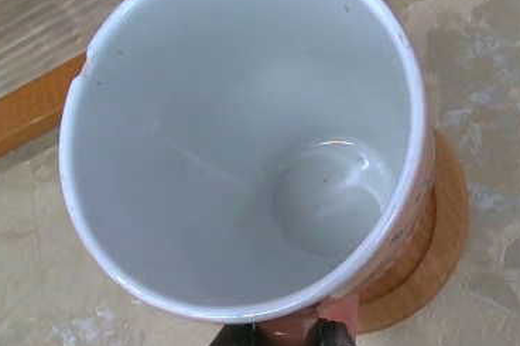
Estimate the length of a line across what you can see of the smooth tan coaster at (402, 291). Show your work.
Real size ≈ 6.3 cm
Edges: (386, 328), (460, 167)
Size in the image = √((460 − 386)² + (328 − 167)²) = 177 px
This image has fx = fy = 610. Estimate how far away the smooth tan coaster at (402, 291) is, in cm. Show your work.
Distance from the camera = focal length × real size ÷ size in the image = 610 × 6.3 ÷ 177 = 21.7 cm
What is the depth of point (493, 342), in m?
0.212
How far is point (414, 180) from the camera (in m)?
0.116
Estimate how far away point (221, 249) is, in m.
0.165
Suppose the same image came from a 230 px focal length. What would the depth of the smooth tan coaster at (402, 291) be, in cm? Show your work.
Distance from the camera = focal length × real size ÷ size in the image = 230 × 6.3 ÷ 177 = 8.2 cm
